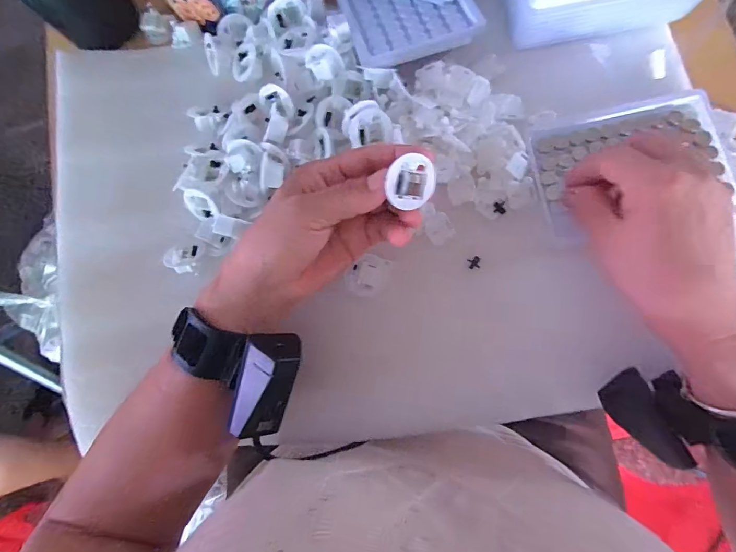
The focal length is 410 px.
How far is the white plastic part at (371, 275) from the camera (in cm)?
30.8
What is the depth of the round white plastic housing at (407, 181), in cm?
24.6
